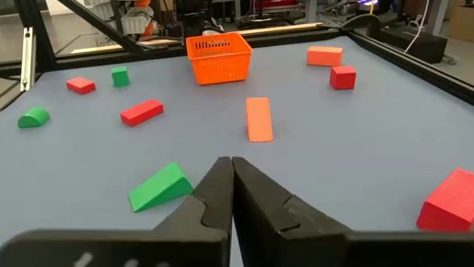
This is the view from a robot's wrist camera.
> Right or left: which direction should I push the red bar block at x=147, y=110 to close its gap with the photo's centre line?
right
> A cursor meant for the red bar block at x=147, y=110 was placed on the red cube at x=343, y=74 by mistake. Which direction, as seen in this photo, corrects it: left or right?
left
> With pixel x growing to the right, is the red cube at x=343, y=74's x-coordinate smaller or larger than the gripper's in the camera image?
larger
